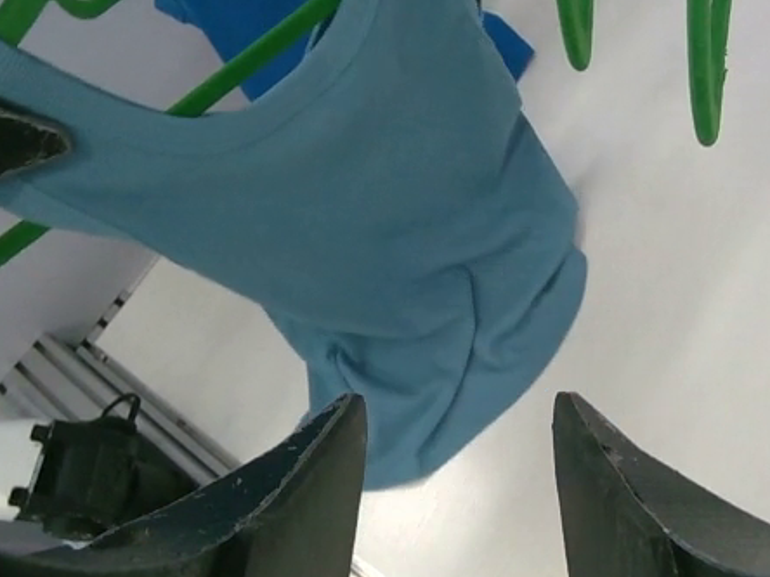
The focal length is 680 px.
- remaining gripper advance to the cloth near (384,201): 263 millimeters
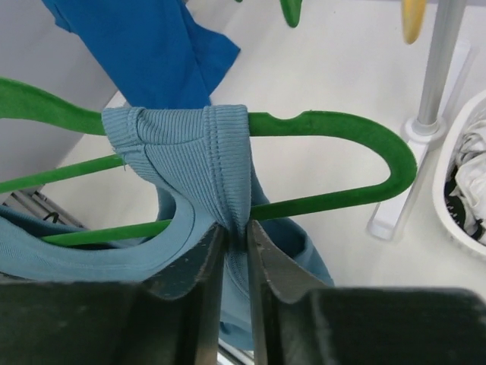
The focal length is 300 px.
- remaining gripper advance to the white basket near (473,112): 232 millimeters
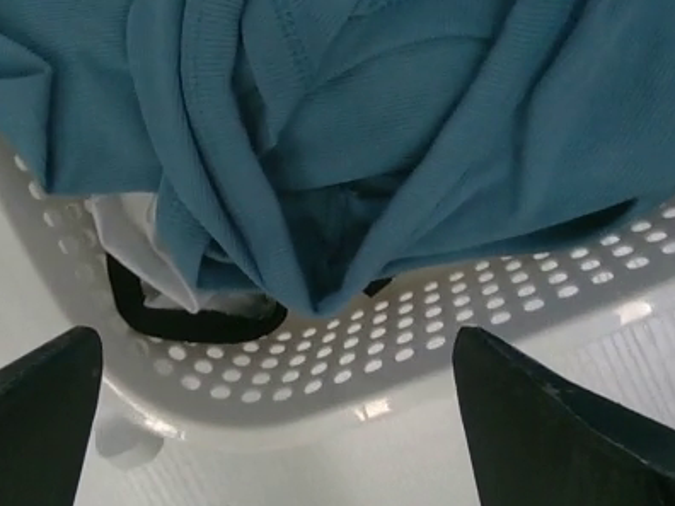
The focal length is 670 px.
- remaining gripper advance to the cloth near (374,53): 95 millimeters
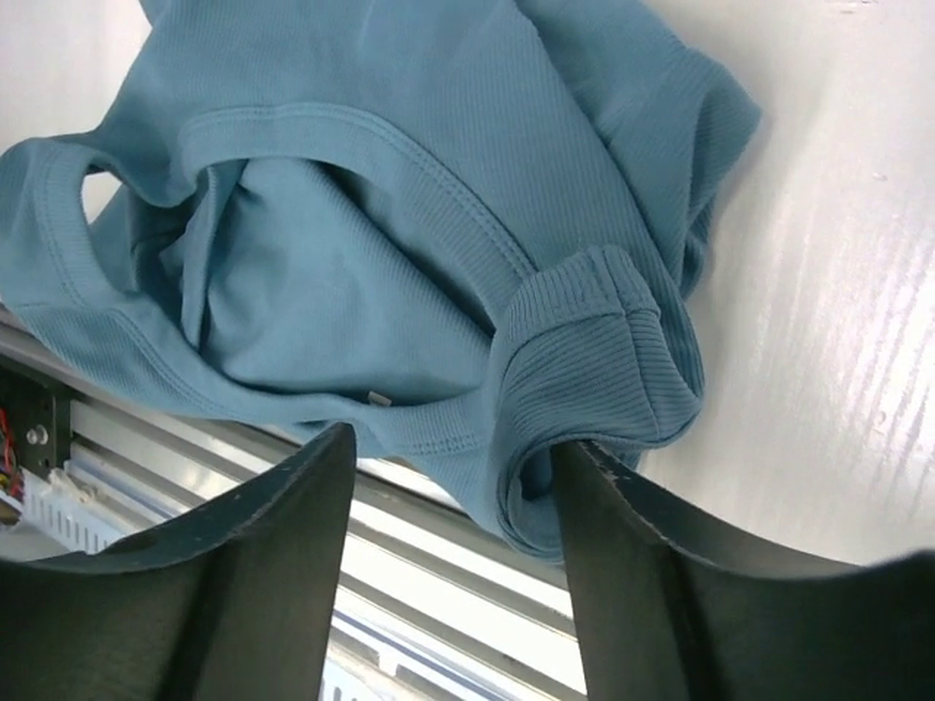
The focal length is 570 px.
- remaining gripper advance to the cloth near (433,208): 64 millimeters
